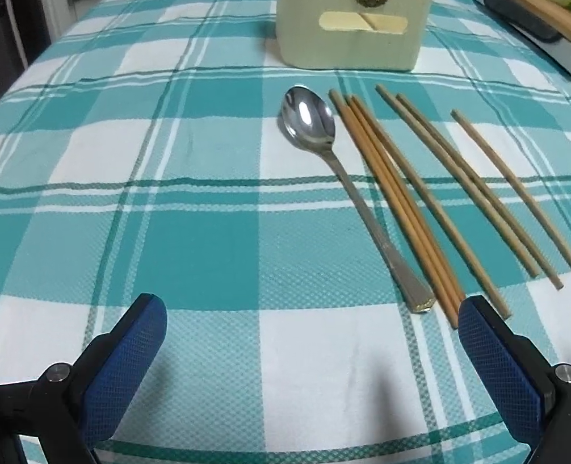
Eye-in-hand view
[request] From the camera, how far is the checked desk at (177, 220) in inches? A rough figure will do.
[reply] 9
[request] Report the depth difference of the spot at pixel (238, 32) with respect to the spot at pixel (126, 350). In inches, please. A rough figure will do.
[reply] 12
[request] depth check: the spot at pixel (158, 363) vs the spot at pixel (62, 218), which is farther
[reply] spot at pixel (62, 218)
[request] Work out how far the spot at pixel (429, 439) is from the camera's viewpoint. In inches, please. A rough figure will do.
[reply] 5
[request] How far into the scene is the spot at pixel (80, 215), counting from the camera in inches? A rough figure will do.
[reply] 9
[request] Could you estimate how far the spot at pixel (398, 243) is from the camera in inches? A rough figure will do.
[reply] 8
